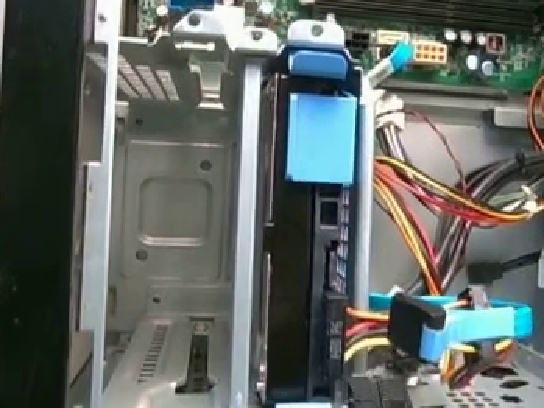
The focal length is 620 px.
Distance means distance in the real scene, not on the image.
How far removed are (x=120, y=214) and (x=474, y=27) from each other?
215 mm

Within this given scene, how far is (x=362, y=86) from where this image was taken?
0.20m

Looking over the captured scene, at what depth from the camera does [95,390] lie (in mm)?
171

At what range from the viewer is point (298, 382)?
191 millimetres

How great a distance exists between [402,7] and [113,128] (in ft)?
0.68

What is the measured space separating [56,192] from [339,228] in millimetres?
81

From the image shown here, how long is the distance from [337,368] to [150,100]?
0.19m

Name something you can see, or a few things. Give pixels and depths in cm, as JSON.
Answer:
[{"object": "disk", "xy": [317, 309], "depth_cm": 19.1}]

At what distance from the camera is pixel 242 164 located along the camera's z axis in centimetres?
18.7

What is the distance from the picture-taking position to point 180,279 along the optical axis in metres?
0.34

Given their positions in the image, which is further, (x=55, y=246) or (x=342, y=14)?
(x=342, y=14)

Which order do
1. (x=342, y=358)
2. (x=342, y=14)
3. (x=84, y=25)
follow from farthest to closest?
1. (x=342, y=14)
2. (x=342, y=358)
3. (x=84, y=25)

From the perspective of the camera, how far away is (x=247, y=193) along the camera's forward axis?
18.7 cm

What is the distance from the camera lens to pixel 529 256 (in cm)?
34.5

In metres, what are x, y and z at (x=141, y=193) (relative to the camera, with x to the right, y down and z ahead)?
(-0.067, -0.006, 0.332)

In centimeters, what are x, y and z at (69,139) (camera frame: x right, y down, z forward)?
(-5.1, -1.7, 16.2)

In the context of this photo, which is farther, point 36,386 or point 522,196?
point 522,196

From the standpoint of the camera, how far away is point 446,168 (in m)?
0.35
